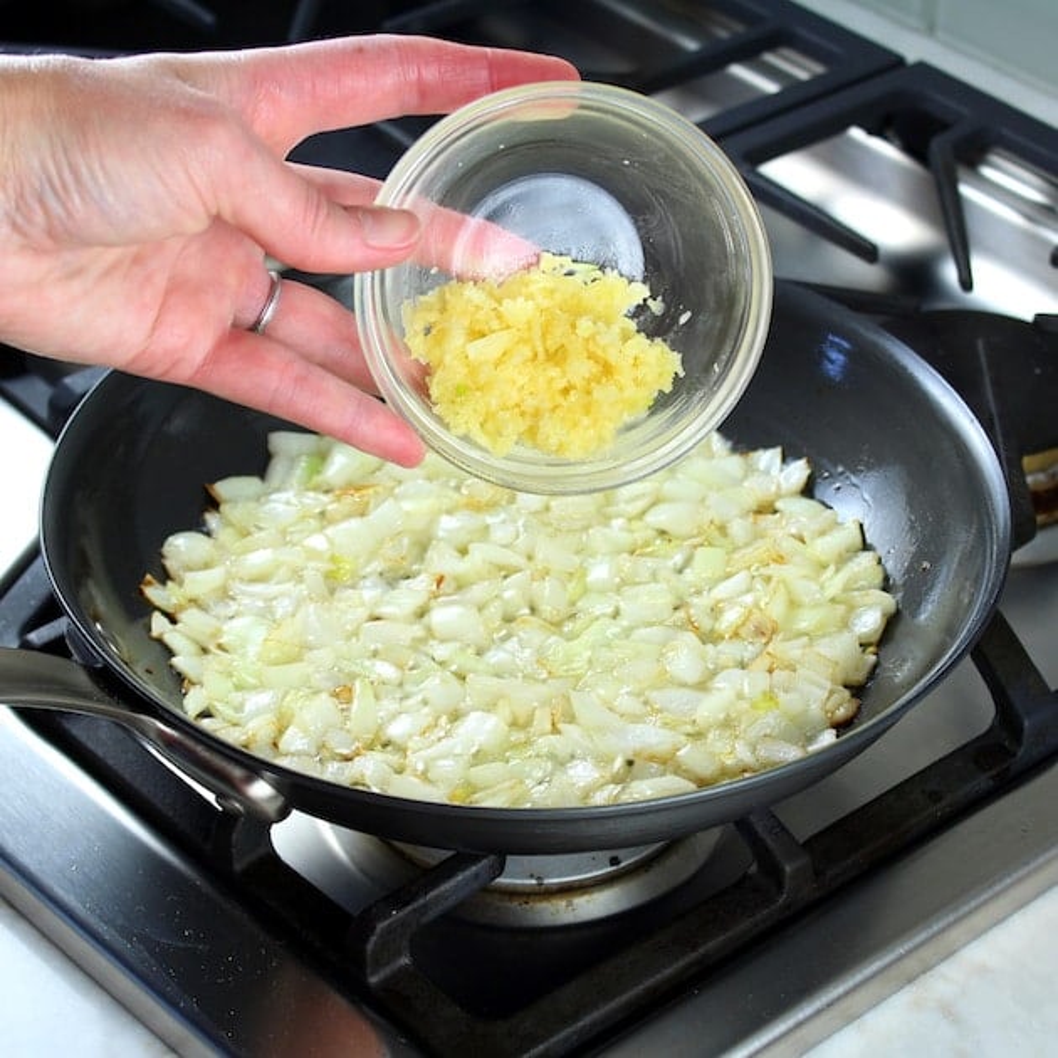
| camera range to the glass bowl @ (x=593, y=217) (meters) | 0.556 |
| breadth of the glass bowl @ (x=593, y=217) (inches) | 3.7 |
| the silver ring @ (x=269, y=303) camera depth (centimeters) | 59.5 |
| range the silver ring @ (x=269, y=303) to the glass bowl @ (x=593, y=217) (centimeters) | 9.1 |
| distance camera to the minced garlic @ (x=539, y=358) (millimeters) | 544 |
